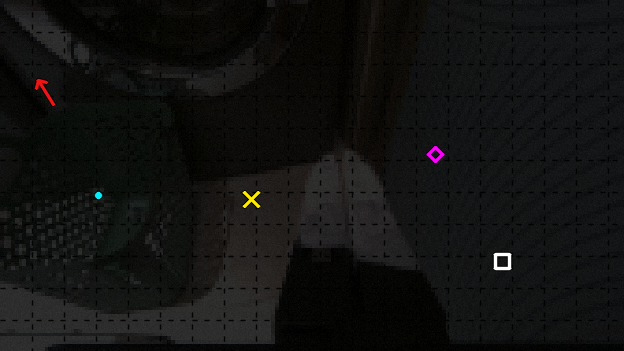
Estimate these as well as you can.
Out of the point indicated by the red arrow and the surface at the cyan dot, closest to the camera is the point indicated by the red arrow.
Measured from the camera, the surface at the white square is 254 mm away.
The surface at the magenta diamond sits 327 mm from the camera.
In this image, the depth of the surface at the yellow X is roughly 880 mm.
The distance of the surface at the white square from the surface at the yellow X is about 706 mm.
